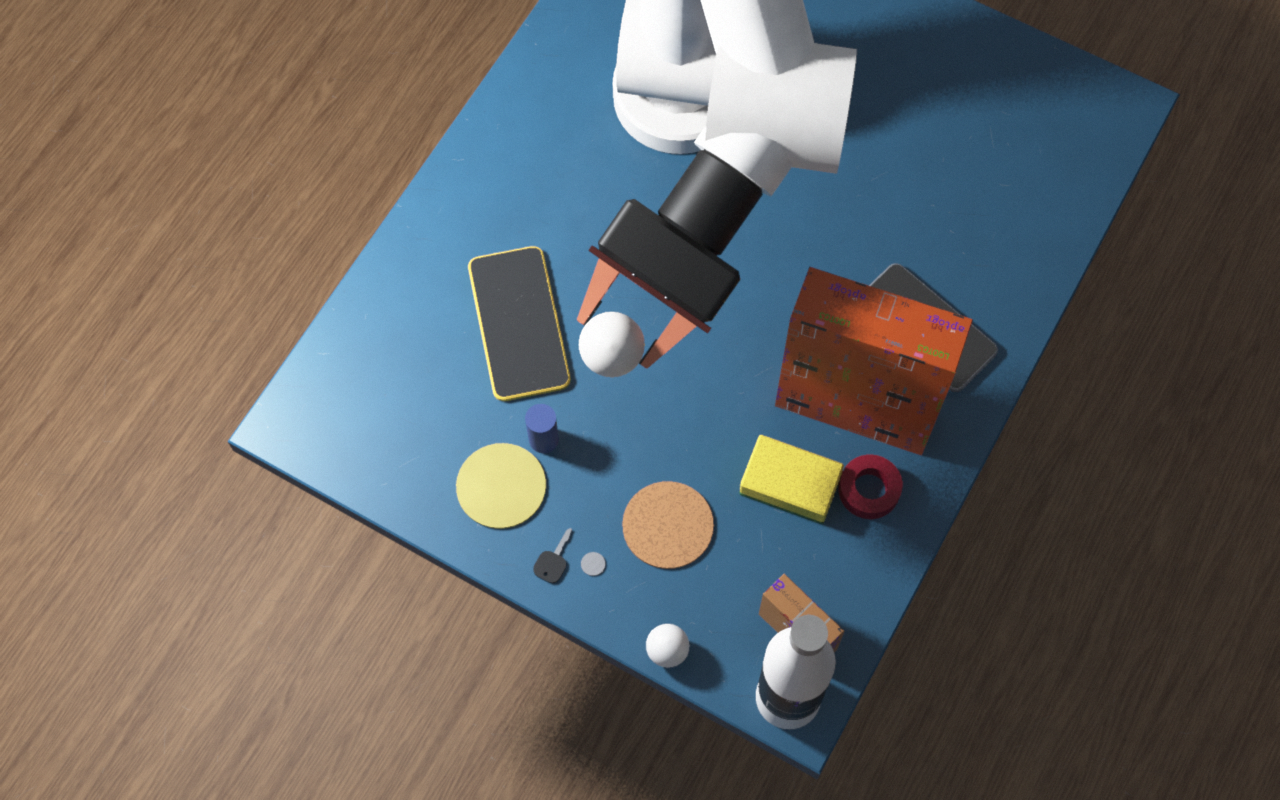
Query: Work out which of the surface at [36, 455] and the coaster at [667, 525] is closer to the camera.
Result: the coaster at [667, 525]
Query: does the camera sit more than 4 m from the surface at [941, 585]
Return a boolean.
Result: false
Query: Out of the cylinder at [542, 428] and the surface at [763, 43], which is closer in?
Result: the surface at [763, 43]
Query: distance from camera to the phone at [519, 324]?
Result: around 1.76 m
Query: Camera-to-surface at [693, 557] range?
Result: around 1.67 m
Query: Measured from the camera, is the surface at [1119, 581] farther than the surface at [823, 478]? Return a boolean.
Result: true
